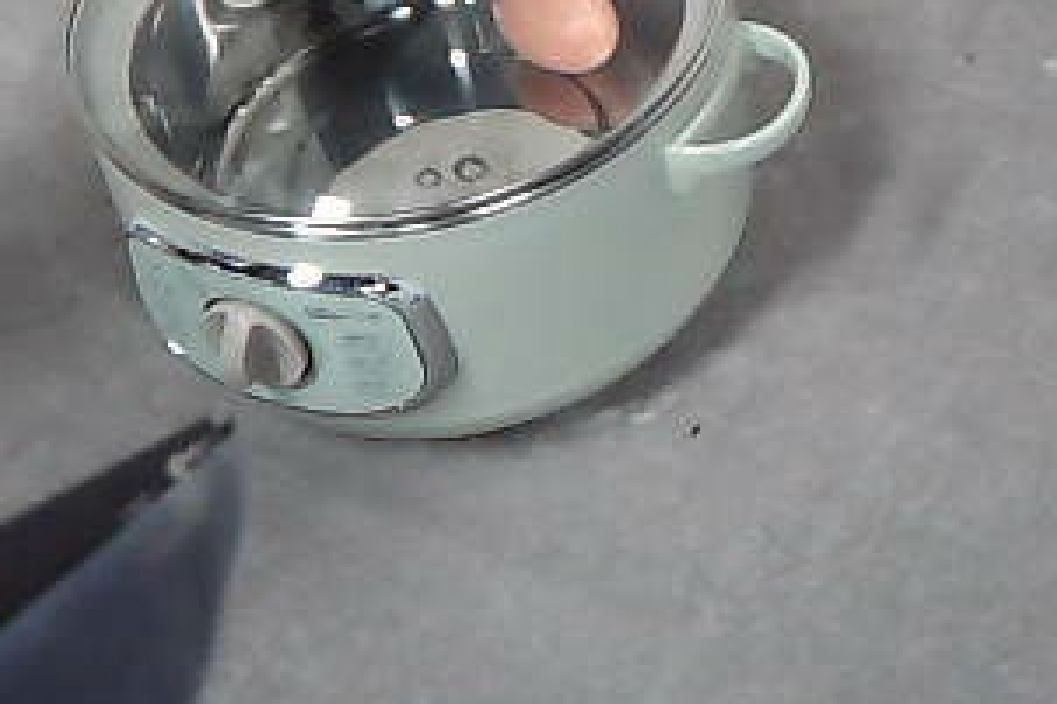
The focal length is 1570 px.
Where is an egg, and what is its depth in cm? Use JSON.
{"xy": [554, 12], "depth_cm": 65.7}
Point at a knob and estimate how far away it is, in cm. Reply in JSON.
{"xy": [257, 352], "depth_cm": 53.5}
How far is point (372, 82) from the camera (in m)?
0.683
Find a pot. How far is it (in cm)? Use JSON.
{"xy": [365, 232], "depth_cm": 50.3}
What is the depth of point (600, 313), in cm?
55.6
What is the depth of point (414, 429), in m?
0.568
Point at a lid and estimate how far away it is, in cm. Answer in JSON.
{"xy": [274, 89], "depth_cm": 66.1}
